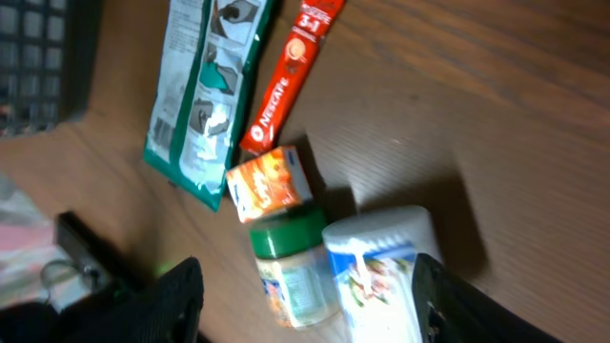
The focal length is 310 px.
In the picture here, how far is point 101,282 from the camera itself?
45.2 centimetres

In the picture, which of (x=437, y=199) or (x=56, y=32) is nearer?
(x=437, y=199)

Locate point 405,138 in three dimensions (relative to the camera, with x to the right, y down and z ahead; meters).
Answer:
(0.080, -0.024, 0.238)

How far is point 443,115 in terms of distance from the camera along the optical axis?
0.223m

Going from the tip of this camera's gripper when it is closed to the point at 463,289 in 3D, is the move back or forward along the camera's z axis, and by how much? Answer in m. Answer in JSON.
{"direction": "back", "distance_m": 0.025}

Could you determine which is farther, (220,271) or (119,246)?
(119,246)

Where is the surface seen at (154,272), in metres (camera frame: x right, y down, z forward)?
(-0.207, 0.145, 0.432)

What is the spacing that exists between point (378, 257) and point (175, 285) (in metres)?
0.135

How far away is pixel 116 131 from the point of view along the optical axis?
0.424 metres

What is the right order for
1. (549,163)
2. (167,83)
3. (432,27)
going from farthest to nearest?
1. (167,83)
2. (432,27)
3. (549,163)

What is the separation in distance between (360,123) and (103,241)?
46.1 cm

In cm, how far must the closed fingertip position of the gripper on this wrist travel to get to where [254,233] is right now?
15.9

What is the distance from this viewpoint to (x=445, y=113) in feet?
0.728

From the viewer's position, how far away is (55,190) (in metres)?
0.545

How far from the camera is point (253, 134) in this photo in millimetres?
297

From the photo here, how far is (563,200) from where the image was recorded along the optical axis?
19.6cm

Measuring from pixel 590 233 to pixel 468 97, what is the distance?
11.4 cm

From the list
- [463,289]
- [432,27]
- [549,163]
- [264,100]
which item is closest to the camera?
[463,289]

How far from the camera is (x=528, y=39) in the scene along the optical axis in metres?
0.193

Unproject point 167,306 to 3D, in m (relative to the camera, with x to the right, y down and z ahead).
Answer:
(-0.032, 0.033, 0.074)

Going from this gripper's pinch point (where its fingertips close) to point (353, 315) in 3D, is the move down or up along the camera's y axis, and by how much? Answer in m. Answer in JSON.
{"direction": "down", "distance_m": 0.061}

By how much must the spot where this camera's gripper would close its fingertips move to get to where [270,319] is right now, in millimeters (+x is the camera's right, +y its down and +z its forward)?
(-35, 129, 243)

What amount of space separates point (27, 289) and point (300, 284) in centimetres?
111.0

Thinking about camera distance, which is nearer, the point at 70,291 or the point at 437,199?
the point at 437,199

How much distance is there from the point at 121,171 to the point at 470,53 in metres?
0.441

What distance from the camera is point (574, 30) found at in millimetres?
182

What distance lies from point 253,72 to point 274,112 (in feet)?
0.152
